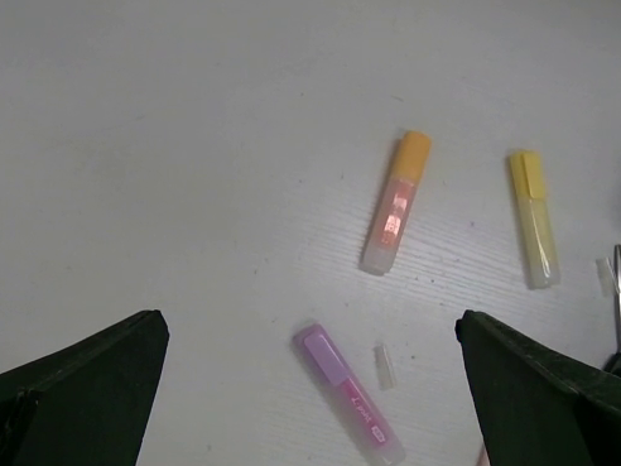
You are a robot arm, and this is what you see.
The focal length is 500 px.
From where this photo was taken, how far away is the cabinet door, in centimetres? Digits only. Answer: No cabinet door in this image.
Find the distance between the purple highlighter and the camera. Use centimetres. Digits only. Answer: 34.7
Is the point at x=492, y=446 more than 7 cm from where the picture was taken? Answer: Yes.
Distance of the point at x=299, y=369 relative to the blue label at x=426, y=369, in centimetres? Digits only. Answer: Not in the image.
